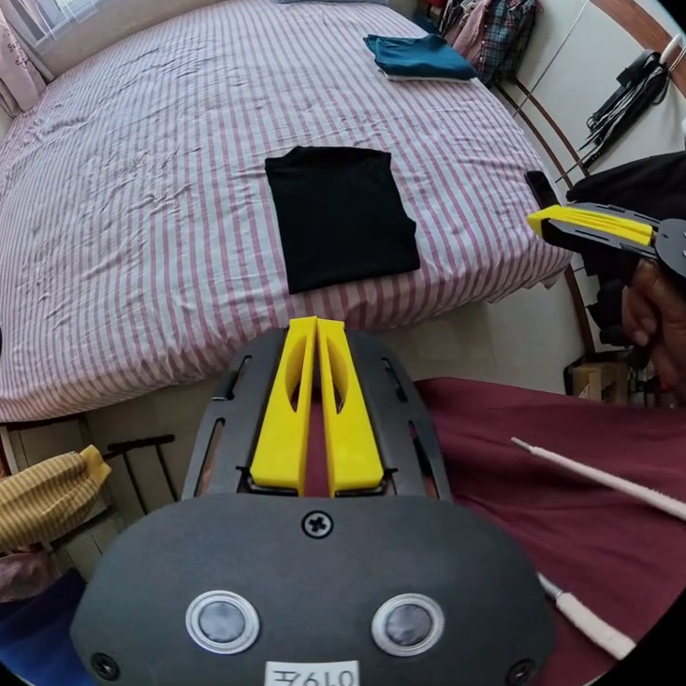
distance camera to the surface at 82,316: 474 millimeters
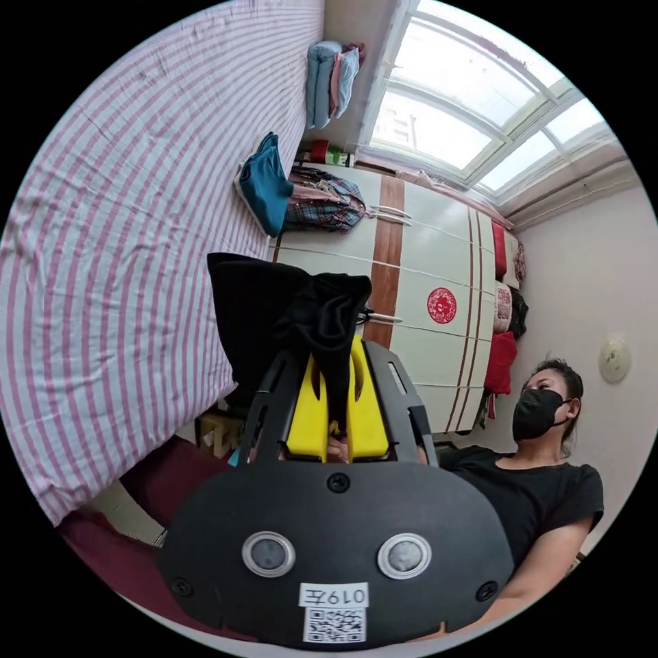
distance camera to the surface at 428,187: 1659 millimeters
